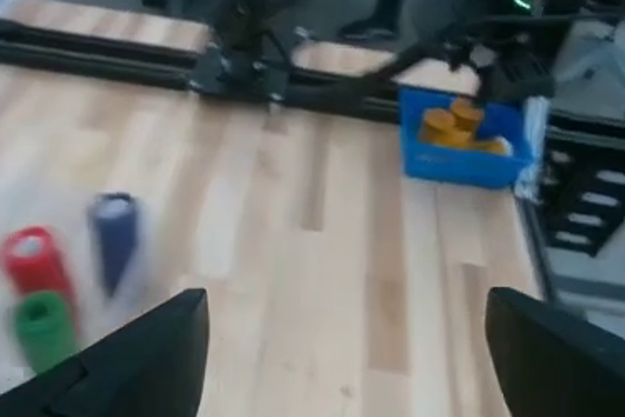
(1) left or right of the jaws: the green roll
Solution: Left.
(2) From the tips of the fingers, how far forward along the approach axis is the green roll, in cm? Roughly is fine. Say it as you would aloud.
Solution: Twenty-one centimetres.
